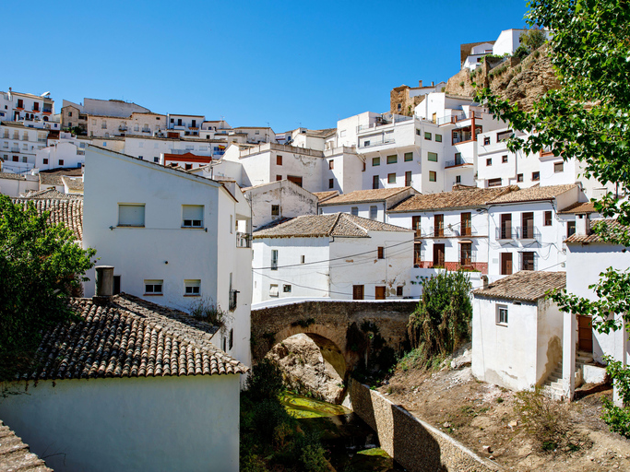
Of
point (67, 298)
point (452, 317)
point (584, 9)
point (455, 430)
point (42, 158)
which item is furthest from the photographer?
point (42, 158)

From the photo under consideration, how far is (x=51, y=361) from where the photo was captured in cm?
993

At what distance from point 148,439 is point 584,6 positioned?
1180 centimetres

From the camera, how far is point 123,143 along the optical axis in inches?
2308

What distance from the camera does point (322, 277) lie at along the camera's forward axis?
27.0 m

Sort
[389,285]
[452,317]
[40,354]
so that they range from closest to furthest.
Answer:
[40,354], [452,317], [389,285]

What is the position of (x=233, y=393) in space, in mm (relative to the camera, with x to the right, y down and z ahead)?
(-1808, 3496, 10468)

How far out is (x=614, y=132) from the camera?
7.68m

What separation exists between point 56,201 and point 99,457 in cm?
1187

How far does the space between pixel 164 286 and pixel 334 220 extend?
14656mm

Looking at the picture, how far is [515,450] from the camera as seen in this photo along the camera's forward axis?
14974mm

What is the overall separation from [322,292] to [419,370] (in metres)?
6.92

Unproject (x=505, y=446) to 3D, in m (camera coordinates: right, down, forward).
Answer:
(6.07, 6.75, 15.32)

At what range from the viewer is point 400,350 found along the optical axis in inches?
976

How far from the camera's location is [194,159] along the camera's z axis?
165 ft

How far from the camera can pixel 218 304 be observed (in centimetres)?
1580

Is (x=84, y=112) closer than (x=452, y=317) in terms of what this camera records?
No

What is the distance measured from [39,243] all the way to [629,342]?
1715cm

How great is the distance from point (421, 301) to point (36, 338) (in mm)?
17780

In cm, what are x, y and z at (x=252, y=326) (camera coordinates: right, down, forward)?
(-288, 416, 2157)

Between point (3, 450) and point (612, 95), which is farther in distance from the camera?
point (612, 95)

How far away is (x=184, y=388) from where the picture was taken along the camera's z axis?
1020 cm

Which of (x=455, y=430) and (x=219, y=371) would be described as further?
(x=455, y=430)
